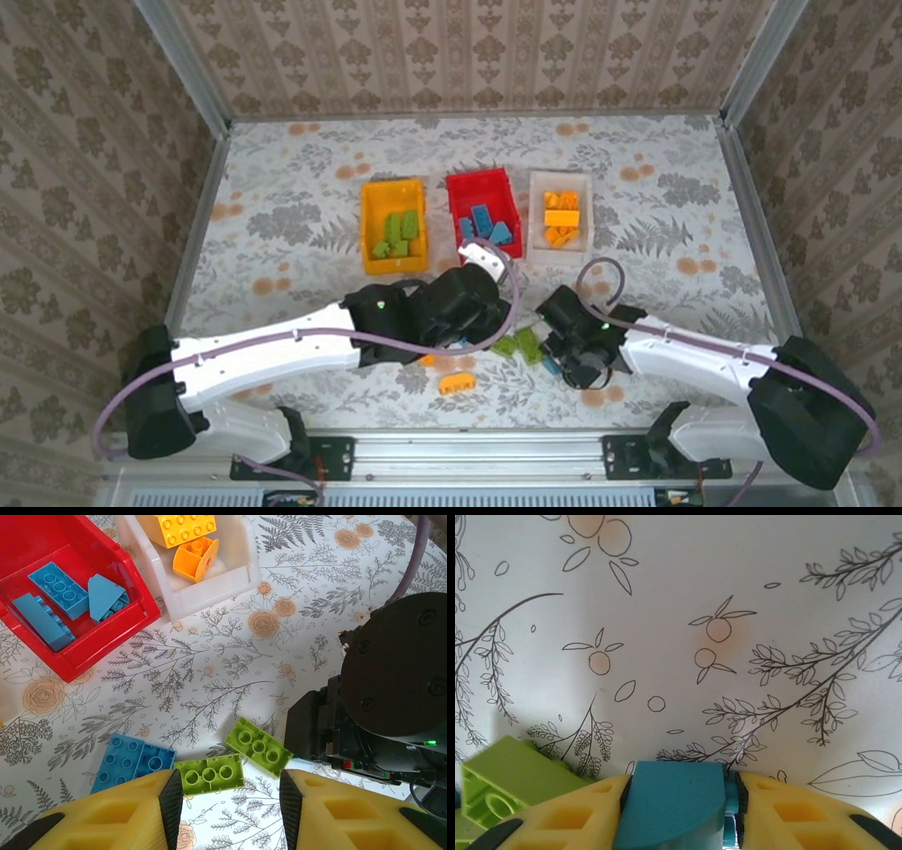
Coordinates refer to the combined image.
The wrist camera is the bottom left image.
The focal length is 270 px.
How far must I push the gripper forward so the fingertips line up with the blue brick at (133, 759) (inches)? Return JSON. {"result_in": 4.9}
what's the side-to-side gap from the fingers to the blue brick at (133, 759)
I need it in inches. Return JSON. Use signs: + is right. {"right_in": -3.5}
